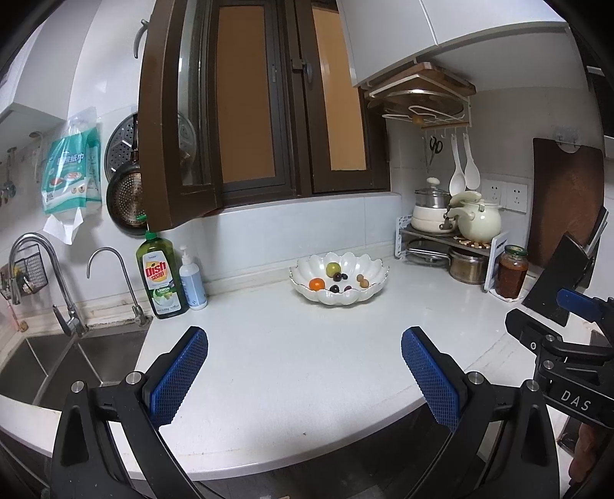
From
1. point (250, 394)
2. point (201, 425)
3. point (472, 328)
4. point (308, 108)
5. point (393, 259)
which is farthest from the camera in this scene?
point (393, 259)

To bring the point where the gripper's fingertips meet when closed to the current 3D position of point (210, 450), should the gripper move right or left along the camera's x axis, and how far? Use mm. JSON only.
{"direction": "left", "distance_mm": 128}

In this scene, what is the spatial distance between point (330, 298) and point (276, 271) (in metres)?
0.260

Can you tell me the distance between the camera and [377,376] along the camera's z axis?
13.77 inches

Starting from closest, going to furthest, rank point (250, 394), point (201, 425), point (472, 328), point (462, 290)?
point (201, 425) → point (250, 394) → point (472, 328) → point (462, 290)

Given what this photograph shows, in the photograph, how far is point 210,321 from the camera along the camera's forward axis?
1.810 ft

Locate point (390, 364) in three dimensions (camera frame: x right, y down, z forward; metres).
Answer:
(0.153, 0.185, 0.372)

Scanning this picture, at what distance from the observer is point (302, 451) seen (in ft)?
0.761

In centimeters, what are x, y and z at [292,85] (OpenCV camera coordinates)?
(-4.2, -60.4, 65.7)

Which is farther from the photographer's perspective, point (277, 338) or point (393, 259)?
point (393, 259)

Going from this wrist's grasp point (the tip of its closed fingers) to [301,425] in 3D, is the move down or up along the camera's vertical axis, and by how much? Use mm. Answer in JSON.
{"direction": "down", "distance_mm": 197}

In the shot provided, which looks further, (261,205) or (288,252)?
(288,252)

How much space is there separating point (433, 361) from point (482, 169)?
85.1cm

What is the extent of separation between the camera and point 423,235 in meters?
0.717

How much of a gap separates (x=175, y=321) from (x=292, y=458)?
47.6 centimetres

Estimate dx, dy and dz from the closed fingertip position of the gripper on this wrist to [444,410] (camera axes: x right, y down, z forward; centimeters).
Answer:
(5.1, 2.0, -6.9)

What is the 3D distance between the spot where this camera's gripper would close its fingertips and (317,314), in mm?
446

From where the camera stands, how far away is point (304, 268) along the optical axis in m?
0.722

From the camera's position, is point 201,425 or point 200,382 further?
point 200,382

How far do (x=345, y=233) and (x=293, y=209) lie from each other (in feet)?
0.693

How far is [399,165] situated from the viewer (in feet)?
2.713

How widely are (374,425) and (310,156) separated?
2.545 feet

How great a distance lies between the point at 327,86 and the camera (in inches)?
28.13

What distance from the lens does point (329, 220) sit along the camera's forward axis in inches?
30.82

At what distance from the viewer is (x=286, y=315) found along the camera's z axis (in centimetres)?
56.6

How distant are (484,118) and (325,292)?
2.629 feet

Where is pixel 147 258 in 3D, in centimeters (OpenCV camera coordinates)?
(-39.6, -0.5, 50.2)
